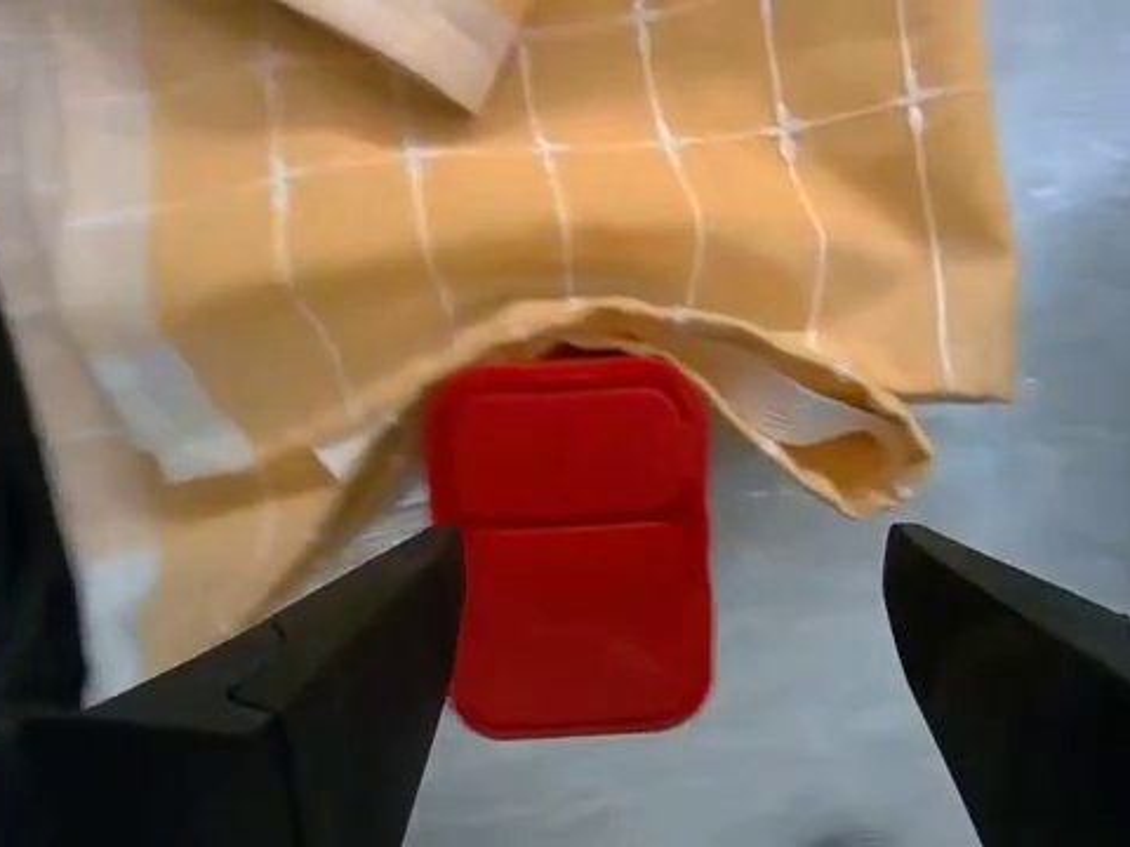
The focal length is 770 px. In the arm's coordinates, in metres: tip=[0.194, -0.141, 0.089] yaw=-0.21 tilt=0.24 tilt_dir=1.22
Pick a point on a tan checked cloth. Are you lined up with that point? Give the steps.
Tan checked cloth: pixel (561, 212)
Where the gripper would land: (672, 539)
Gap right in the picture ≈ -0.019 m
Gap up in the picture ≈ 0.062 m
Picture right, in the arm's axes = (cos(yaw), sin(yaw)) = (cos(-0.21), sin(-0.21)) = (0.978, -0.208)
Picture up, in the arm's axes = (-sin(yaw), cos(yaw)) = (0.208, 0.978)
Move = gap right * picture right + gap up * picture up = -0.019 * (0.978, -0.208) + 0.062 * (0.208, 0.978) = (-0.006, 0.065) m
Target = tip + move = (0.194, -0.141) + (-0.006, 0.065) = (0.188, -0.076) m
Distance to move = sqrt((-0.006)^2 + 0.065^2) = 0.065 m
Lined up (within 0.02 m)? 0.065 >= 0.02, so no
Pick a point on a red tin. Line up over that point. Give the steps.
Red tin: pixel (573, 554)
Where the gripper would land: (672, 539)
Gap right in the picture ≈ -0.016 m
Gap up in the picture ≈ -0.002 m
Picture right, in the arm's axes = (cos(yaw), sin(yaw)) = (cos(-0.21), sin(-0.21)) = (0.978, -0.208)
Picture up, in the arm's axes = (-sin(yaw), cos(yaw)) = (0.208, 0.978)
Move = gap right * picture right + gap up * picture up = -0.016 * (0.978, -0.208) + (-0.002) * (0.208, 0.978) = (-0.016, 0.001) m
Target = tip + move = (0.194, -0.141) + (-0.016, 0.001) = (0.178, -0.140) m
Distance to move = sqrt((-0.016)^2 + 0.001^2) = 0.016 m
Lined up before moving (within 0.02 m)? 0.016 < 0.02, so yes
